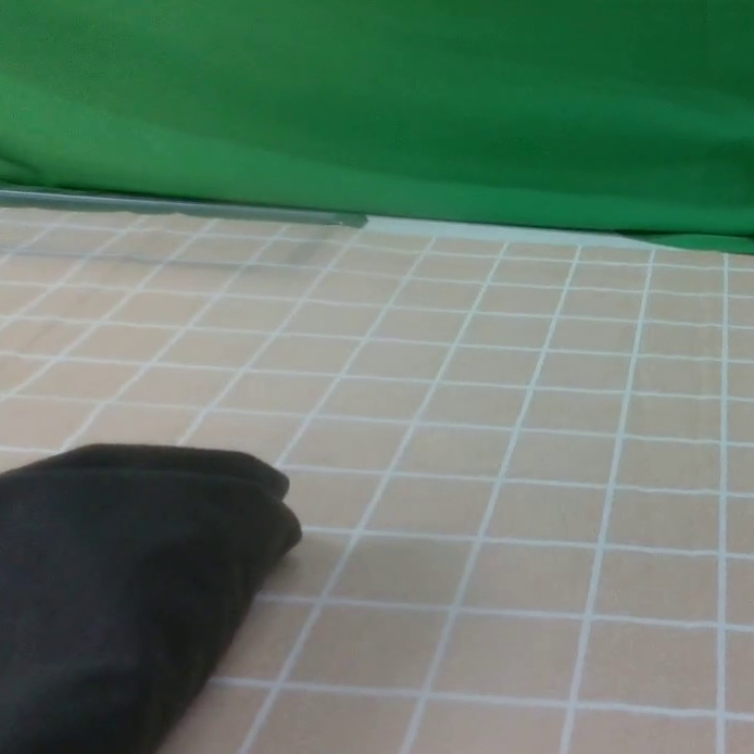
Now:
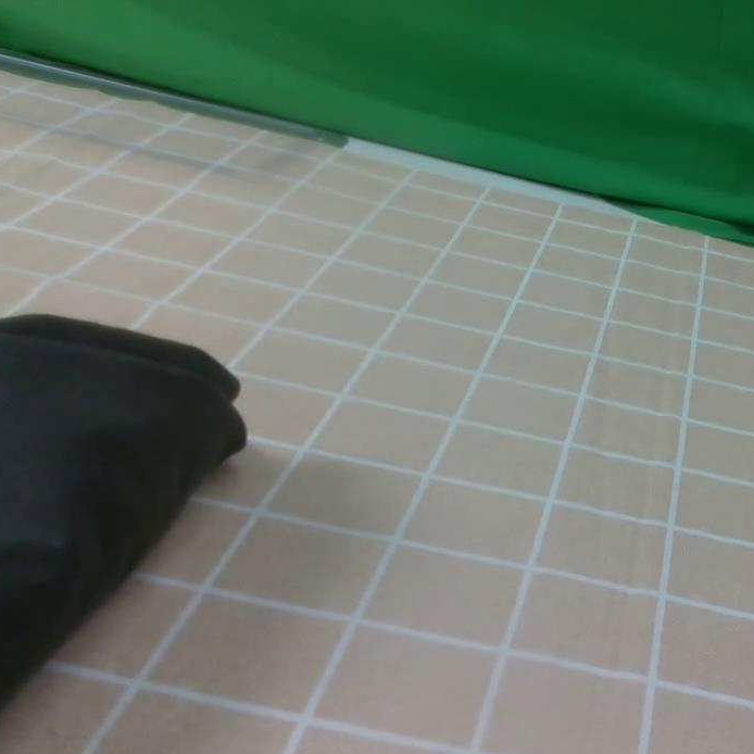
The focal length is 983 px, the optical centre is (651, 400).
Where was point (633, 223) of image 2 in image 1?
[652, 253]
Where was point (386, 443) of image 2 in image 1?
[435, 513]
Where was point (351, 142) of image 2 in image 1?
[370, 221]
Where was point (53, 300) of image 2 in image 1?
[105, 426]
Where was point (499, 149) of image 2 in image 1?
[511, 203]
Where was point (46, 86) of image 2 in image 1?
[79, 216]
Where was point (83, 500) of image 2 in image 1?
[149, 619]
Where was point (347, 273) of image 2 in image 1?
[380, 350]
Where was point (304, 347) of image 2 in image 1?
[348, 430]
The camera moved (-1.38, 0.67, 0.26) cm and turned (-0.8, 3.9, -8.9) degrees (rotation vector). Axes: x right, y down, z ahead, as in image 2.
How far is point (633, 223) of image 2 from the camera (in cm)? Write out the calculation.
In image 1: (652, 253)
Lens distortion: small
Without the rotation = (652, 253) rotated by (0.8, -3.9, 8.9) degrees = (609, 235)
Shift in x = 609 - 633 = -24 px
Pixels from centre = 609 - 651 = -42 px
Depth = (focal length * move right - pixels from centre * move ahead) / shift = (983 * (-1.38) - (-42) * 0.26) / (-24) = (-1356.54 - (-10.92)) / (-24) = -1345.62 / (-24) = 56.1 cm
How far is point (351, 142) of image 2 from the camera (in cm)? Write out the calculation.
In image 1: (370, 221)
Lens distortion: small
Without the rotation = (370, 221) rotated by (0.8, -3.9, 8.9) degrees = (329, 155)
Shift in x = 329 - 351 = -22 px
Pixels from centre = 329 - 651 = -322 px
Depth = (focal length * move right - pixels from centre * move ahead) / shift = (983 * (-1.38) - (-322) * 0.26) / (-22) = (-1356.54 - (-83.72)) / (-22) = -1272.82 / (-22) = 57.9 cm
